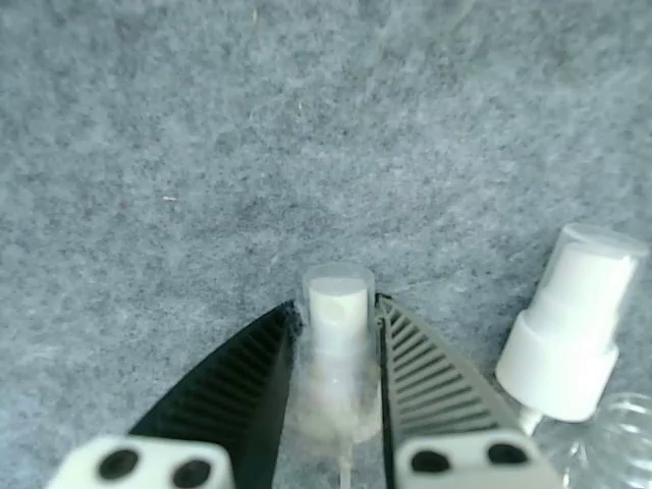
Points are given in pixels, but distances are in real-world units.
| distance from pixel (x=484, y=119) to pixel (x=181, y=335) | 83 millimeters |
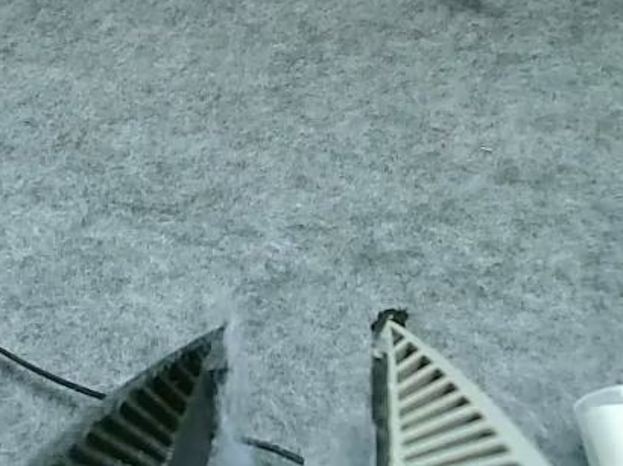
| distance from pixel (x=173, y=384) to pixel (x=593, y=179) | 132 millimeters |
